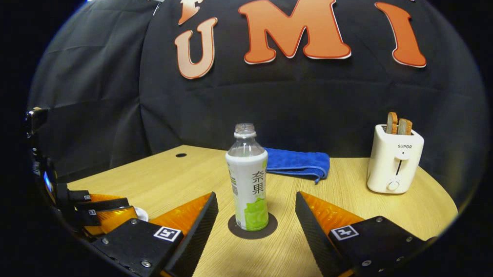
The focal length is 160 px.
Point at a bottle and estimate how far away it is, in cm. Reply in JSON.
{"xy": [247, 154], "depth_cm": 19.0}
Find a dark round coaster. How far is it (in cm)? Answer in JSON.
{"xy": [250, 235], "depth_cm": 21.1}
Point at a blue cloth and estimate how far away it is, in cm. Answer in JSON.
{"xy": [289, 162], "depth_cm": 45.6}
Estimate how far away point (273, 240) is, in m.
0.197
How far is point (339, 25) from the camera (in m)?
0.334
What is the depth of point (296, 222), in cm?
23.8
